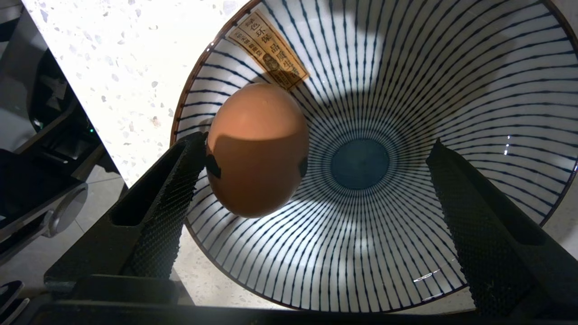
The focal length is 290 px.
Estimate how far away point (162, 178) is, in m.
0.097
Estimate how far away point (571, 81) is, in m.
0.119
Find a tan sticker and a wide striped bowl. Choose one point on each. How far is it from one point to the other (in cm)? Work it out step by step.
Tan sticker: at (255, 35), depth ≈ 12.0 cm
Wide striped bowl: at (450, 70), depth ≈ 13.0 cm
Gap in the image plane ≈ 8.7 cm
Depth gap = 13.0 - 12.0 = 1.0 cm
Distance = sqrt(gap in the image plane^2 + depth gap^2) = sqrt(8.7^2 + 1.0^2) = 8.8 cm
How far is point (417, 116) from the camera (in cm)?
14.2
